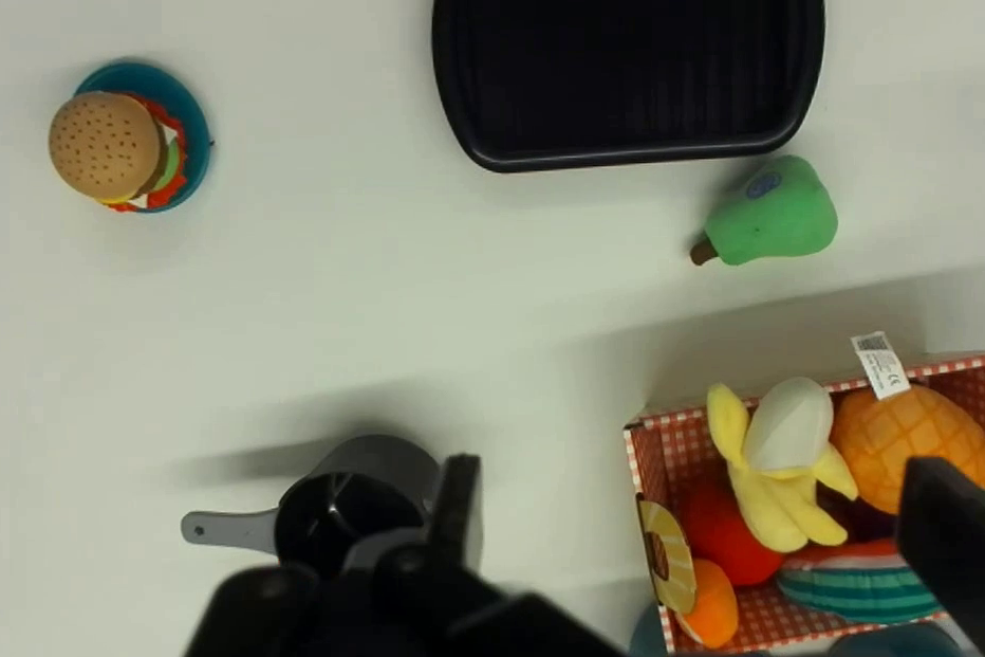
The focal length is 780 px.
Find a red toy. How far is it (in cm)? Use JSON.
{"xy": [724, 543], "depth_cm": 53.7}
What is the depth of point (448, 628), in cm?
9.6
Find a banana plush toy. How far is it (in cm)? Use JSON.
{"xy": [780, 453], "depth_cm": 47.5}
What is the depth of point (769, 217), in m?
0.516
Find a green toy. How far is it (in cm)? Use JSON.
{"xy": [775, 220], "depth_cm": 51.6}
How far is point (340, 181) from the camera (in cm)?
55.5
